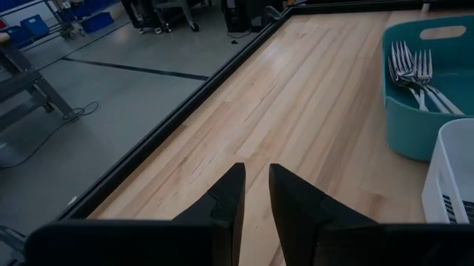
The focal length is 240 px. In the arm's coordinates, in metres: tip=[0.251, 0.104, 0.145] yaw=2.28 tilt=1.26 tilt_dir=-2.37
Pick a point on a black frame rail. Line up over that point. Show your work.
Black frame rail: at (106, 185)
Where the gripper would land: below the image
Gap right in the image ≈ -0.230 m
Gap up in the image ≈ 0.146 m
Image right, in the arm's axes = (cos(yaw), sin(yaw)) = (cos(2.28), sin(2.28)) = (-0.651, 0.759)
Image up, in the arm's axes = (-sin(yaw), cos(yaw)) = (-0.759, -0.651)
Move = gap right × image right + gap up × image up = -0.230 × (-0.651, 0.759) + 0.146 × (-0.759, -0.651) = (0.039, -0.270) m
New position = tip + move = (0.251, 0.104) + (0.039, -0.270) = (0.290, -0.166) m
Length of the move = √(0.039² + (-0.270)²) = 0.273 m
Lined up before moving (within 0.02 m)? 0.273 ≥ 0.02, so no
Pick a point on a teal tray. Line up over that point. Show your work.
Teal tray: at (413, 124)
Where the gripper would land: below the image
Gap right in the image ≈ 0.148 m
Gap up in the image ≈ 0.118 m
Image right, in the arm's axes = (cos(yaw), sin(yaw)) = (cos(2.28), sin(2.28)) = (-0.651, 0.759)
Image up, in the arm's axes = (-sin(yaw), cos(yaw)) = (-0.759, -0.651)
Move = gap right × image right + gap up × image up = 0.148 × (-0.651, 0.759) + 0.118 × (-0.759, -0.651) = (-0.186, 0.036) m
New position = tip + move = (0.251, 0.104) + (-0.186, 0.036) = (0.065, 0.140) m
Length of the move = √((-0.186)² + 0.036²) = 0.189 m
Lined up before moving (within 0.02 m)? 0.189 ≥ 0.02, so no
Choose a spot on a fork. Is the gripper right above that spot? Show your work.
Fork: at (425, 67)
Where the gripper would land: below the image
Gap right in the image ≈ 0.240 m
Gap up in the image ≈ 0.251 m
Image right, in the arm's axes = (cos(yaw), sin(yaw)) = (cos(2.28), sin(2.28)) = (-0.651, 0.759)
Image up, in the arm's axes = (-sin(yaw), cos(yaw)) = (-0.759, -0.651)
Move = gap right × image right + gap up × image up = 0.240 × (-0.651, 0.759) + 0.251 × (-0.759, -0.651) = (-0.347, 0.019) m
New position = tip + move = (0.251, 0.104) + (-0.347, 0.019) = (-0.096, 0.123) m
Length of the move = √((-0.347)² + 0.019²) = 0.348 m
Lined up (within 0.02 m)? 0.348 ≥ 0.02, so no
